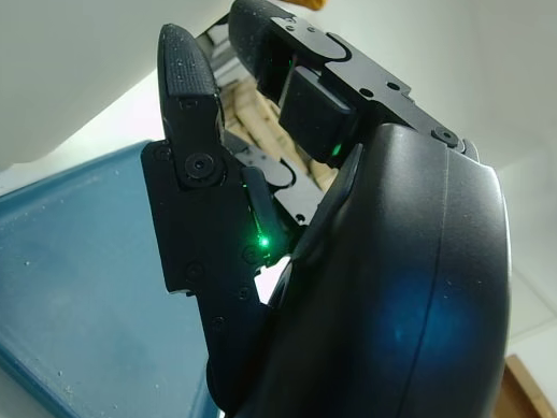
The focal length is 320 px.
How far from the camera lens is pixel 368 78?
0.10 meters

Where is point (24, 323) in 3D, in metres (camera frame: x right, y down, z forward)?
(-0.117, 0.053, 0.149)

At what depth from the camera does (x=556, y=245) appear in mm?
2832

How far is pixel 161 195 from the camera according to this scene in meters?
0.08

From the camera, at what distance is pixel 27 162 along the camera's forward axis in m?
0.18

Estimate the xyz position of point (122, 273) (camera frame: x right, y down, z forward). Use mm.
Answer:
(-104, 43, 216)

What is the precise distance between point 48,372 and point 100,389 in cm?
2.9

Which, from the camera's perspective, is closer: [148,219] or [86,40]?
[86,40]

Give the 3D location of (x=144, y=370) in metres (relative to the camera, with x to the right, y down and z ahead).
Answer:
(-0.080, 0.096, 0.195)

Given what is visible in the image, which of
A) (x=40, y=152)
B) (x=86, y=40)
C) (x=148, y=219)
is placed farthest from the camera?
(x=148, y=219)

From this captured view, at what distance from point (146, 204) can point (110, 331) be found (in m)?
0.12

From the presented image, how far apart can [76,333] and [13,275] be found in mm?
43

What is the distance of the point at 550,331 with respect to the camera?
8.829ft

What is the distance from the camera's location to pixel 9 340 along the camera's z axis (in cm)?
14.0

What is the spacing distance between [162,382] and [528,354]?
3511 millimetres

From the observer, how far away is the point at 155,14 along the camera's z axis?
0.467ft

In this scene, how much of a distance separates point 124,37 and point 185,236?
0.12 metres

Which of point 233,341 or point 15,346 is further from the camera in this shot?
point 15,346

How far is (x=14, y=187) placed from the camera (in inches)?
7.02

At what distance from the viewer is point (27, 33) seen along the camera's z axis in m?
0.13

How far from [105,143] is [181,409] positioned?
0.21 meters

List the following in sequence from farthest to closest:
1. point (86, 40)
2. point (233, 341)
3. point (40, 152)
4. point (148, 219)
1. point (148, 219)
2. point (40, 152)
3. point (86, 40)
4. point (233, 341)
